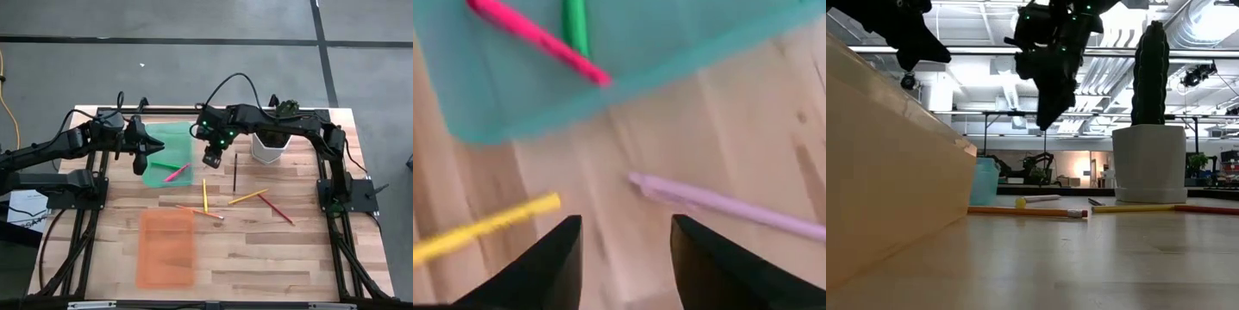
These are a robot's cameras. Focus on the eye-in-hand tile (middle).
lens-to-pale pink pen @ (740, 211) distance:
238 mm
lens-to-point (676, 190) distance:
243 mm
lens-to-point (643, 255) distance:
242 mm
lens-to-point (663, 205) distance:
243 mm
